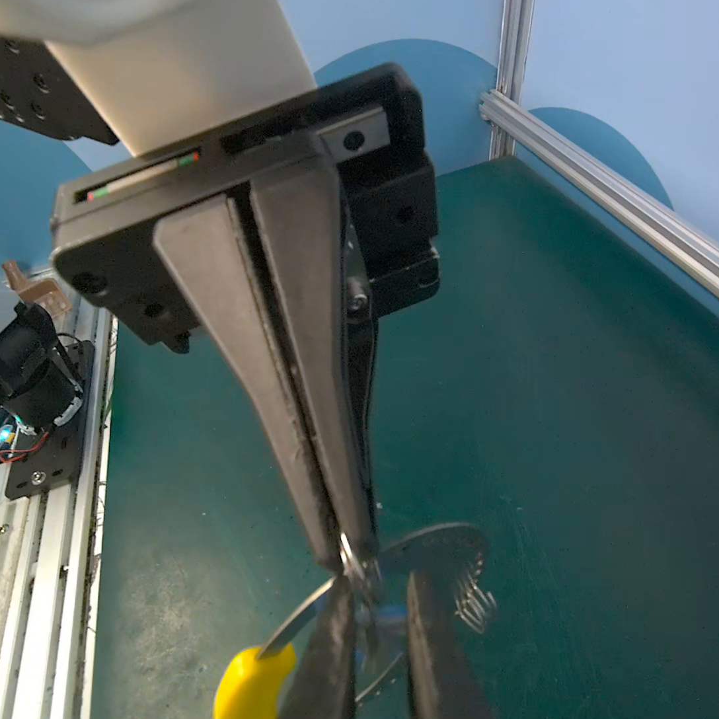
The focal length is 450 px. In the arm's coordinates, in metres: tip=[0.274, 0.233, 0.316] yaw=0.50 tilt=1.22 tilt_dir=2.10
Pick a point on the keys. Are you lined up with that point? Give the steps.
Keys: pixel (387, 618)
Where the gripper would land if lowered vertically: (367, 592)
Offset right in the picture ≈ 0.004 m
Offset up in the picture ≈ -0.005 m
Picture right, in the arm's axes = (cos(yaw), sin(yaw)) = (cos(0.50), sin(0.50)) = (0.878, 0.479)
Picture up, in the arm's axes = (-sin(yaw), cos(yaw)) = (-0.479, 0.878)
Move = offset right · picture right + offset up · picture up = 0.004 · (0.878, 0.479) + (-0.005) · (-0.479, 0.878) = (0.006, -0.002) m
Goal = tip + move = (0.274, 0.233) + (0.006, -0.002) = (0.280, 0.231) m
Length of the move = √(0.006² + (-0.002)²) = 0.006 m
Lined up (within 0.02 m)? 0.006 < 0.02, so yes
